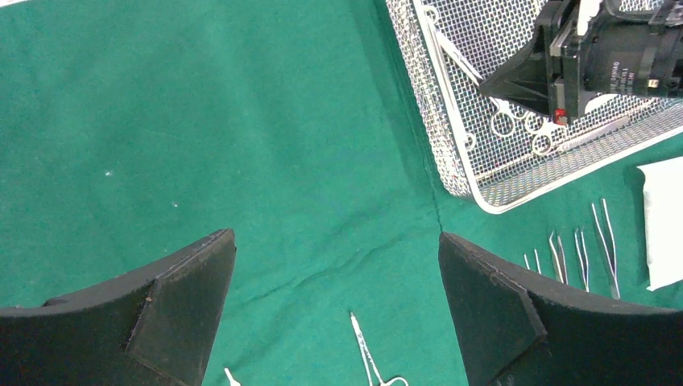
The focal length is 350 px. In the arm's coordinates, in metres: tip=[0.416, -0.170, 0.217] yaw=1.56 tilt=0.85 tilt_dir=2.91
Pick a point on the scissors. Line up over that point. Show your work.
Scissors: pixel (354, 321)
Where the gripper would land: (290, 204)
Offset right in the picture ≈ 0.066 m
Offset up in the picture ≈ -0.125 m
Picture right, in the arm's axes = (cos(yaw), sin(yaw)) = (cos(1.56), sin(1.56)) = (0.011, 1.000)
Picture up, in the arm's axes = (-sin(yaw), cos(yaw)) = (-1.000, 0.011)
Move = offset right × picture right + offset up × picture up = 0.066 × (0.011, 1.000) + (-0.125) × (-1.000, 0.011) = (0.126, 0.065) m
Goal = tip + move = (0.416, -0.170) + (0.126, 0.065) = (0.542, -0.105) m
Length of the move = √(0.126² + 0.065²) = 0.142 m
Lined up before the move (within 0.02 m)? 0.142 ≥ 0.02, so no
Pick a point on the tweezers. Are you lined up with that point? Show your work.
Tweezers: pixel (608, 241)
Where the gripper would land: (290, 204)
Offset right in the picture ≈ 0.399 m
Offset up in the picture ≈ -0.055 m
Picture right, in the arm's axes = (cos(yaw), sin(yaw)) = (cos(1.56), sin(1.56)) = (0.011, 1.000)
Picture up, in the arm's axes = (-sin(yaw), cos(yaw)) = (-1.000, 0.011)
Move = offset right × picture right + offset up × picture up = 0.399 × (0.011, 1.000) + (-0.055) × (-1.000, 0.011) = (0.059, 0.398) m
Goal = tip + move = (0.416, -0.170) + (0.059, 0.398) = (0.475, 0.228) m
Length of the move = √(0.059² + 0.398²) = 0.402 m
Lined up (within 0.02 m)? 0.402 ≥ 0.02, so no
